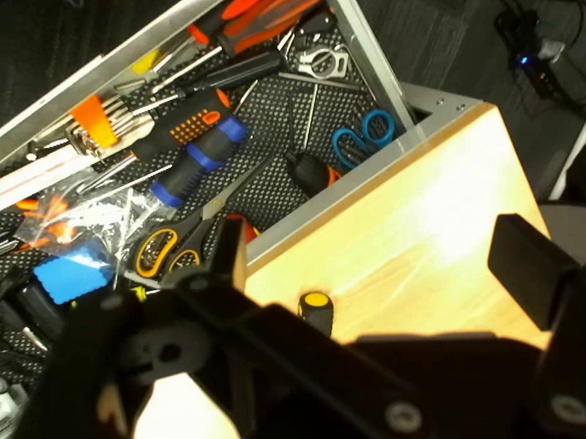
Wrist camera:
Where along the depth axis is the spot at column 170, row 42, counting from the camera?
47.5 cm.
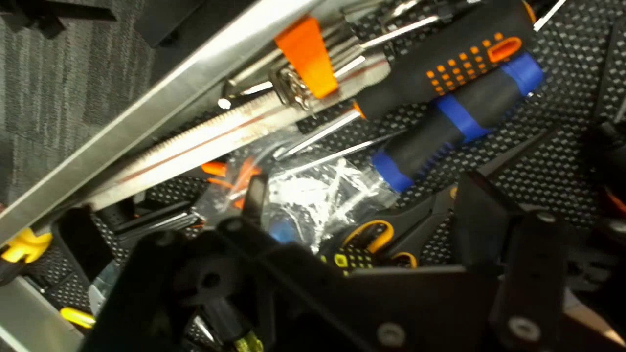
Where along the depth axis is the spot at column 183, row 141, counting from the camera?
26.9 cm.
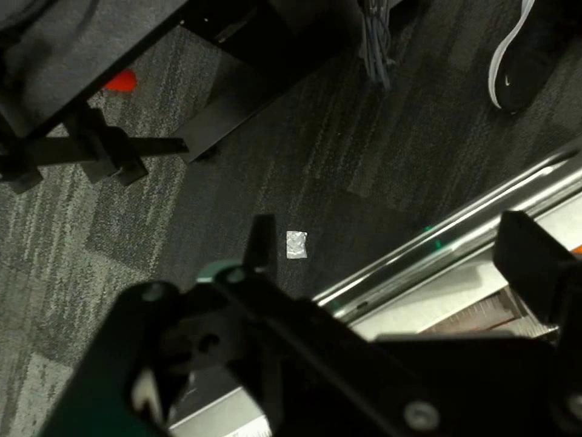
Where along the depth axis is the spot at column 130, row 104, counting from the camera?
123.3 cm.
